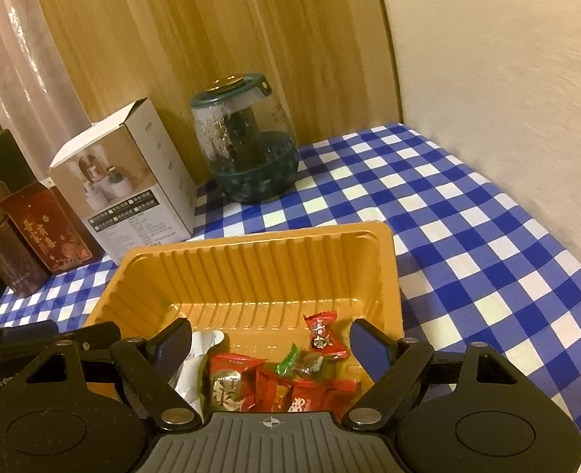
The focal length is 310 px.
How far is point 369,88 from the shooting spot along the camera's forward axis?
19.67 inches

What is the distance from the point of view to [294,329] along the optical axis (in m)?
0.278

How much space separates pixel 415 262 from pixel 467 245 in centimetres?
6.3

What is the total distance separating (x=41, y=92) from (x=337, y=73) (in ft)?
4.321

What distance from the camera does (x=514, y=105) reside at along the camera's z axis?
0.267 meters

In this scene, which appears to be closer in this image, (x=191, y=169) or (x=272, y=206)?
(x=272, y=206)

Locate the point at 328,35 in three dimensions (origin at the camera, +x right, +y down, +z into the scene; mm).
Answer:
(64, -318, 432)

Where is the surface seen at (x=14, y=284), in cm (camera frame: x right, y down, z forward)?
(-49.0, 8.2, 40.7)

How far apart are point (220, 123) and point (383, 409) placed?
36.3 centimetres

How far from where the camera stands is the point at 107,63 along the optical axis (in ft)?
1.227

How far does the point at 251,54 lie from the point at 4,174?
0.737m

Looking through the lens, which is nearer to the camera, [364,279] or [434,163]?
[364,279]

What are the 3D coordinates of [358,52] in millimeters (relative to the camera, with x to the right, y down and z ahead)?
(116, -303, 458)

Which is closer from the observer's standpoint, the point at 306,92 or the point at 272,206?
the point at 272,206

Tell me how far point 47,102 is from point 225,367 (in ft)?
4.766

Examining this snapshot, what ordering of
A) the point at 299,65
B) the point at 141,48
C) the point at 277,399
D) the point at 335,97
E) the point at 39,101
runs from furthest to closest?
the point at 39,101, the point at 335,97, the point at 299,65, the point at 141,48, the point at 277,399

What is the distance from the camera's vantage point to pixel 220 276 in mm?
305

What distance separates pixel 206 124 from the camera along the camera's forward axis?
0.367 metres

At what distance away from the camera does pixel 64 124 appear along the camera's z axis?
1.098 metres

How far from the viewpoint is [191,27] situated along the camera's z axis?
381 millimetres

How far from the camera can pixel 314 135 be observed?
0.533 meters

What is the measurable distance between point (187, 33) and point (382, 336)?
0.471 m

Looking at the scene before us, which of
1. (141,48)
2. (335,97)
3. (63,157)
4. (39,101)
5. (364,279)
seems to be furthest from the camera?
(39,101)
